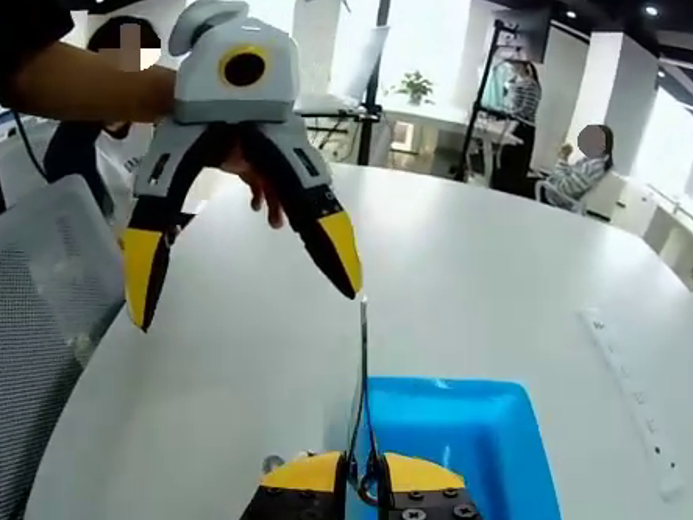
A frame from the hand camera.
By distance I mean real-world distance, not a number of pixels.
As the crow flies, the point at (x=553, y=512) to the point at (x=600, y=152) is 81.7 inches.
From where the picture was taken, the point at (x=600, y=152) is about 57.4 inches away.
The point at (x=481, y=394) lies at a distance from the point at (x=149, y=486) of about 9.8 inches.
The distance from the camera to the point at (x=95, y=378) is 8.7 inches.
